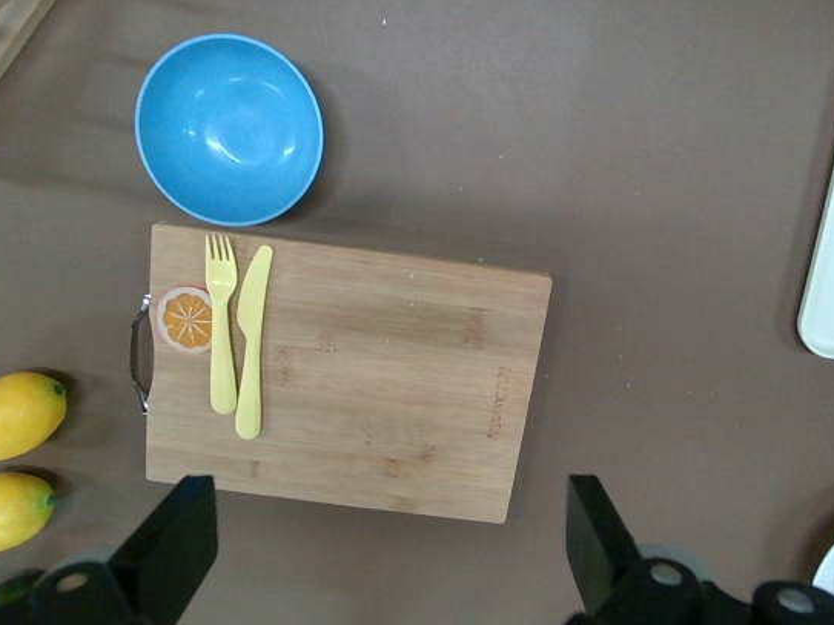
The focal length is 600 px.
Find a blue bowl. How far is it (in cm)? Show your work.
Position in the image: (229, 125)
Edges: (229, 34), (229, 224)
Apparent span = 224 − 34 = 190 px
Actual span ≈ 13.4 cm
Distance from the camera = focal length × actual span / apparent span = 600 × 13.4 / 190 = 42.3 cm
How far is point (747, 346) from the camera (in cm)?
51.9
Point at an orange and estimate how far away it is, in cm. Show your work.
Position in the image: (185, 306)
Edges: (184, 286), (184, 350)
Apparent span = 350 − 286 = 64 px
Actual span ≈ 5.5 cm
Distance from the camera = focal length × actual span / apparent span = 600 × 5.5 / 64 = 51.6 cm
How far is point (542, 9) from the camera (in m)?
0.454
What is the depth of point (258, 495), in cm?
55.0
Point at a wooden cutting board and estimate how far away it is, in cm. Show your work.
Position in the image: (400, 357)
Edges: (153, 350), (529, 400)
Apparent span = √((529 − 153)² + (400 − 350)²) = 379 px
Actual span ≈ 32.4 cm
Distance from the camera = focal length × actual span / apparent span = 600 × 32.4 / 379 = 51.3 cm
